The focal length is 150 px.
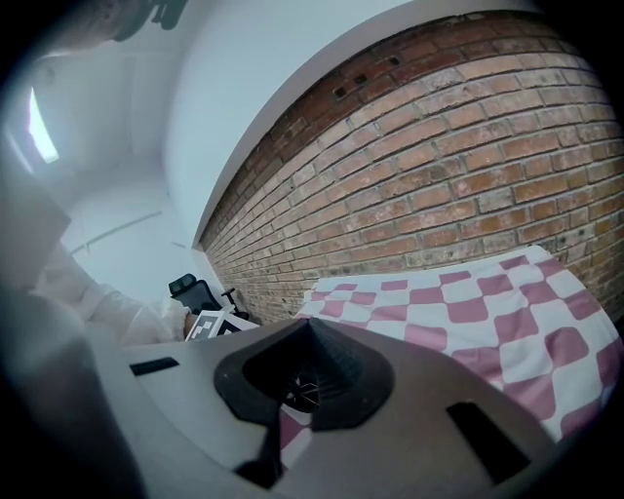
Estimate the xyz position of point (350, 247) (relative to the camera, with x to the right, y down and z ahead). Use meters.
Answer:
(0.140, -0.005, 0.536)

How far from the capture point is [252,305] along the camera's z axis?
147.5 cm

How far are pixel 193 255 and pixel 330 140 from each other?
2.31 metres

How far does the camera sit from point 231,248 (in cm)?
117.9

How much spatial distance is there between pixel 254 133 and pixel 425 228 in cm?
67.0

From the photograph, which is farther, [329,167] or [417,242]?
[329,167]

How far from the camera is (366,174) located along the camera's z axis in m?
0.41

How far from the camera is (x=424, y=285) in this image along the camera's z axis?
34.6 centimetres

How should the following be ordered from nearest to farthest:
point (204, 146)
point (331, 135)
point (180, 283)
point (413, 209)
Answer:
point (413, 209)
point (331, 135)
point (204, 146)
point (180, 283)

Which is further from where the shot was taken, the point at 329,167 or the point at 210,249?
the point at 210,249

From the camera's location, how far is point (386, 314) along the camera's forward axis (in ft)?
1.06

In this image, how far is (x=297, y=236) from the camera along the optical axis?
0.67 metres

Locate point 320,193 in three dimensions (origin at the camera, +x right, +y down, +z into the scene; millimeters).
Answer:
(28, -201, 521)

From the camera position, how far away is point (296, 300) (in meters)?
0.89

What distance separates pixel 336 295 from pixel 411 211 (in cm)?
36.2

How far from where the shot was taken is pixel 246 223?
2.917 feet

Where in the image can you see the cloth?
[467, 302]

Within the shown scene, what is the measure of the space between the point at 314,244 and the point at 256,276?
675 mm
